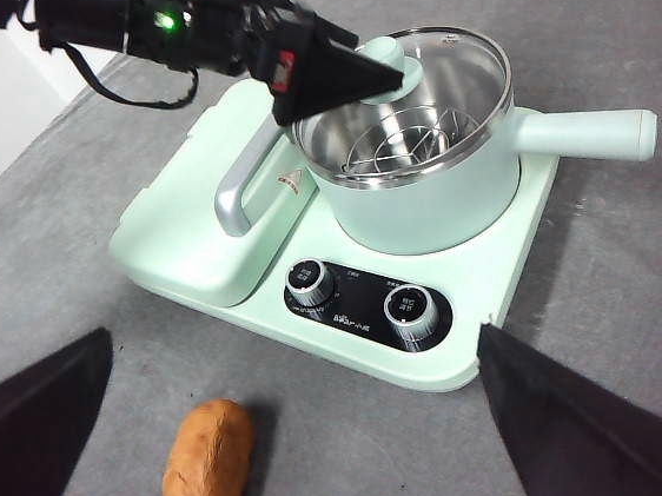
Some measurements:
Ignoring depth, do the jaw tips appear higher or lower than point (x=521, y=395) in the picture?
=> In the picture, the jaw tips appear higher than point (x=521, y=395).
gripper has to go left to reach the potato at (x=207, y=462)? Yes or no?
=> yes
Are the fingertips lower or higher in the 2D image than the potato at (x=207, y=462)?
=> In the 2D image, the fingertips appear higher than the potato at (x=207, y=462).
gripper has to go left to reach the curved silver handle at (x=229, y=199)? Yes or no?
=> yes
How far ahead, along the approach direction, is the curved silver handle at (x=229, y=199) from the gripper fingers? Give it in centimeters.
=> Around 29.8 cm forward.
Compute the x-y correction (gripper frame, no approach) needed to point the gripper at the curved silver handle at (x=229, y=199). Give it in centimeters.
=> It's 5.3 cm left and 7.0 cm down in the gripper's frame.
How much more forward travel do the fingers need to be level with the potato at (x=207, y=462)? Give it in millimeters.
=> Approx. 178 mm.
